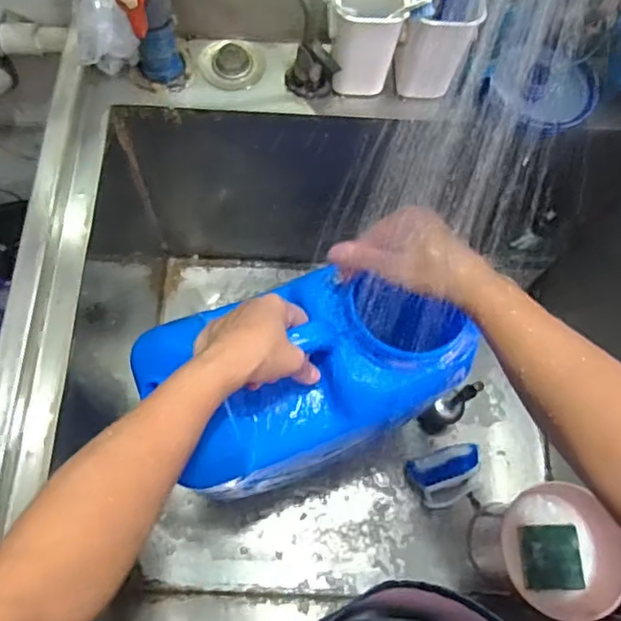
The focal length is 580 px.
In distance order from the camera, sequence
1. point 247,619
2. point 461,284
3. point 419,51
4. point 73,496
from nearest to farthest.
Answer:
point 73,496 → point 461,284 → point 419,51 → point 247,619

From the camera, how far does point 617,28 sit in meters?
0.58

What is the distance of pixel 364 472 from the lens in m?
0.89

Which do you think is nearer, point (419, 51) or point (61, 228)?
point (61, 228)

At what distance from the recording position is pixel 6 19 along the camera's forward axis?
2.427ft

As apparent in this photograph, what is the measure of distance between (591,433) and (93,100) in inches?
22.64

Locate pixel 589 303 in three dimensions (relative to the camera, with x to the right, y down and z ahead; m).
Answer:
(0.394, -0.010, 0.837)

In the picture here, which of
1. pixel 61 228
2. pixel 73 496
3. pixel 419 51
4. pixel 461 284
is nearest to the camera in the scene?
pixel 73 496

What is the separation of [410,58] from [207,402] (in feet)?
1.43

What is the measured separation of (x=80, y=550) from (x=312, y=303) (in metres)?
0.30

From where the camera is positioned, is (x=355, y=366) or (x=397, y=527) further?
(x=397, y=527)

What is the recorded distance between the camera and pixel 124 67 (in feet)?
2.10

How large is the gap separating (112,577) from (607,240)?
720mm

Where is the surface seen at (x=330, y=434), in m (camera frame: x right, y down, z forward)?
(0.018, 0.118, 0.553)

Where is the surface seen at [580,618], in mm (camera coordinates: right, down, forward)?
(297, 339, 655)

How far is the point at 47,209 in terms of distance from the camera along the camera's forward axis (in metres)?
0.55

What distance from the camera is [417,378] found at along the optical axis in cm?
53.8

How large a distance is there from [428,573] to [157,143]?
82.9 cm

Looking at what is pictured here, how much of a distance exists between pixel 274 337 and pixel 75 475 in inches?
6.95

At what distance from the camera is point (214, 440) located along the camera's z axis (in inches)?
19.74

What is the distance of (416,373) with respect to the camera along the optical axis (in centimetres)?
53.4

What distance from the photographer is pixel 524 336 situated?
0.42 meters

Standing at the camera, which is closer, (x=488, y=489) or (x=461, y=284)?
(x=461, y=284)
